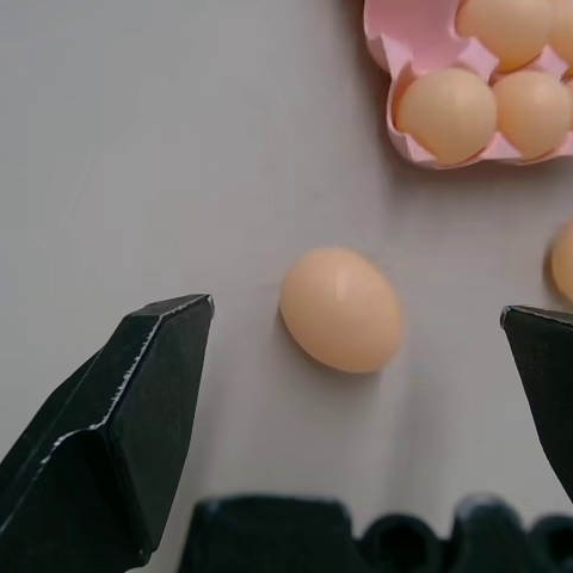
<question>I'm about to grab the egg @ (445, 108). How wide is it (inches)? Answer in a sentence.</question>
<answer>A grasp on the egg @ (445, 108) requires a jaw opening of about 1.5 inches.</answer>
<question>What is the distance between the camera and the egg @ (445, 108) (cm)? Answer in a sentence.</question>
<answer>In camera coordinates, the egg @ (445, 108) has a depth of 18.6 centimetres.</answer>
